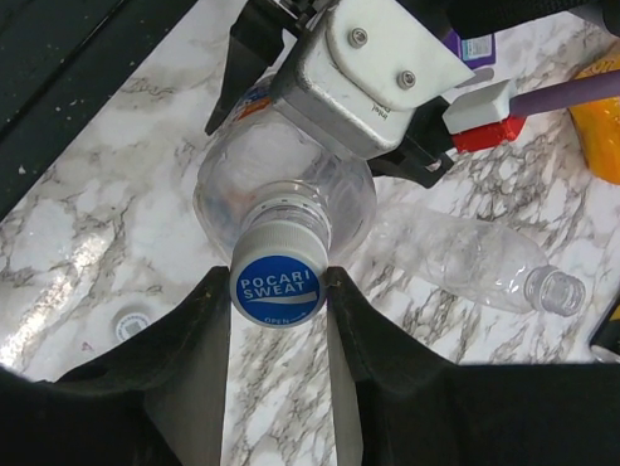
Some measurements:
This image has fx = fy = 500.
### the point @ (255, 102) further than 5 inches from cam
yes

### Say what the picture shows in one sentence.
Two robotic grippers are handling a clear plastic bottle over a marble-patterned surface, with one at its cap and the other around its body.

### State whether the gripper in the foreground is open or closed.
It is closed around a bottle cap.

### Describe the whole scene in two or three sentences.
Dark gripper fingers in the foreground hold the cap of a clear plastic bottle, while another mechanical gripper holds the bottle's body. The surface below is white with grey marble-like veining, and a clear bottle without a cap lies on its side to the right. A small whitish cap sits on the left, and part of an orange-yellow item shows at the right edge.

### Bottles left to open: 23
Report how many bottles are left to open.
23 bottles

